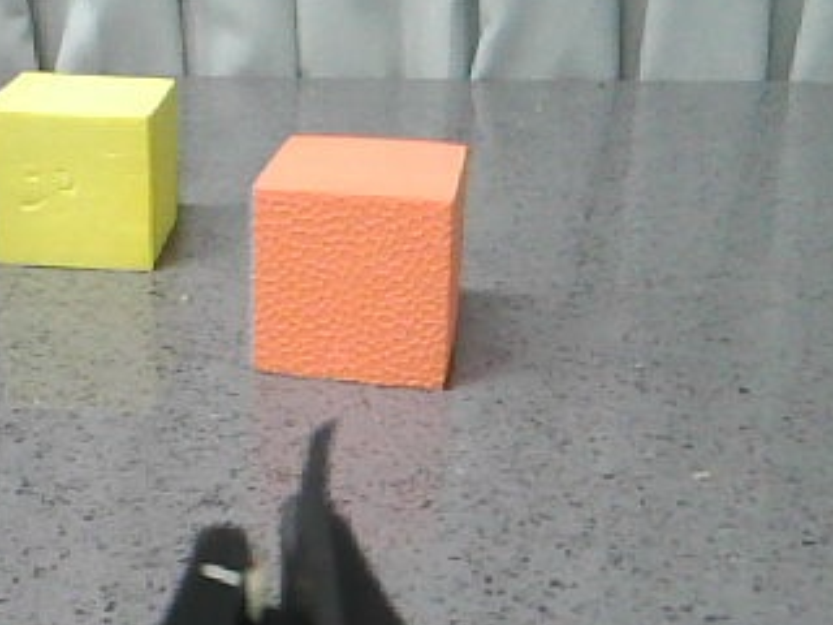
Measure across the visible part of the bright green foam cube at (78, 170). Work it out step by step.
True span ≈ 7.5 cm
Opposite edges: (78, 76), (78, 266)
Span in pixels = 266 - 76 = 190 px
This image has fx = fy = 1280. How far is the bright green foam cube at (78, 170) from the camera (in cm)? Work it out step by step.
Distance = focal length * true span / span in pixels = 1280 * 7.5 / 190 = 50.5 cm
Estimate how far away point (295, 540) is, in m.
0.108
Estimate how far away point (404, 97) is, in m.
0.723
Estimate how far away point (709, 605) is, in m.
0.286
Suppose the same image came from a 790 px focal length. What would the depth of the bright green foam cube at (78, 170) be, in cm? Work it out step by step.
Distance = focal length * true span / span in pixels = 790 * 7.5 / 190 = 31.2 cm
